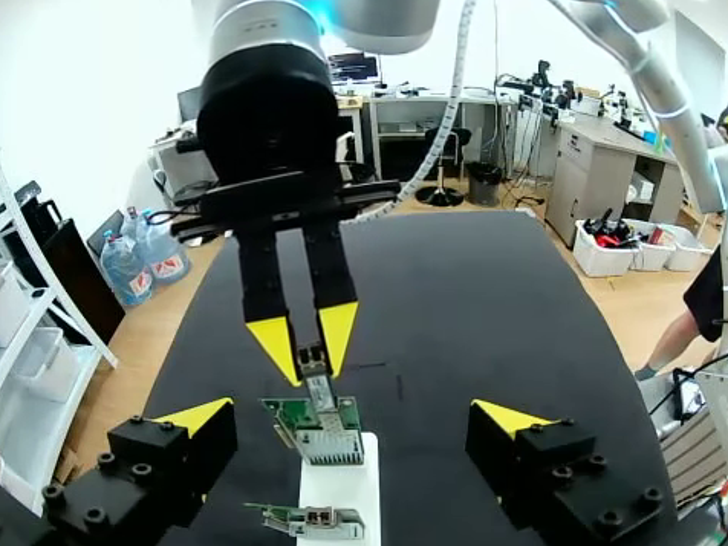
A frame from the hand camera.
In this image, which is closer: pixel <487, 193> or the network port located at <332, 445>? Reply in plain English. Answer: Of pixel <487, 193> and the network port located at <332, 445>, the lower depth value goes to the network port located at <332, 445>.
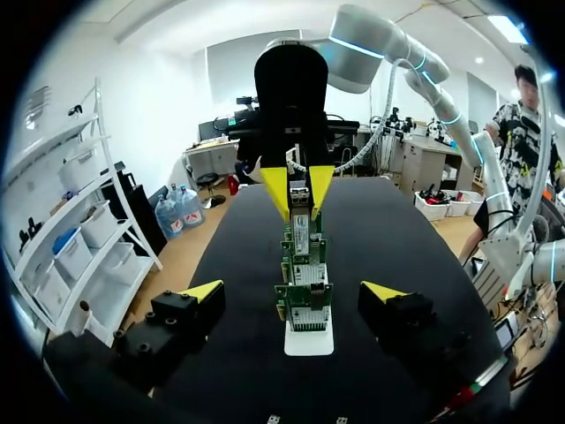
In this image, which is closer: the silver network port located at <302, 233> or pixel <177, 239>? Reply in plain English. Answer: Of the silver network port located at <302, 233> and pixel <177, 239>, the lower depth value goes to the silver network port located at <302, 233>.
